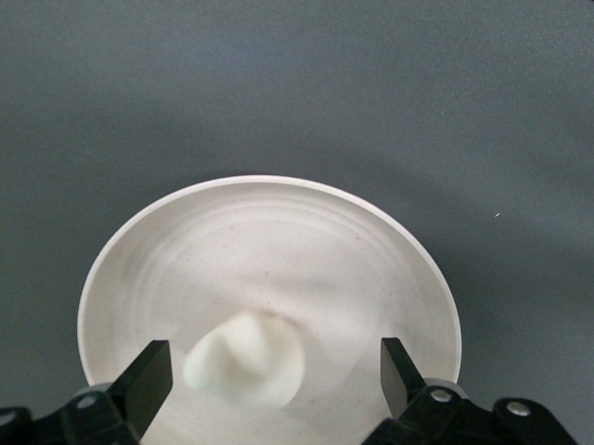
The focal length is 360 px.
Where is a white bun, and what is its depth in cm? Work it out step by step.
Pixel: (247, 362)
Edge pixels: (195, 344), (304, 371)
Size in pixels = √((304 - 195)² + (371 - 344)²) = 112 px
True size ≈ 6.6 cm
Distance = focal length · true size / size in pixels = 360 · 6.6 / 112 = 21.2 cm
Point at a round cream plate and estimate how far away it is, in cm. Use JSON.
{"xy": [278, 191], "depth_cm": 17.5}
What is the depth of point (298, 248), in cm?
19.3
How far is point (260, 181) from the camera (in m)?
0.166
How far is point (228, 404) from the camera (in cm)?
22.1
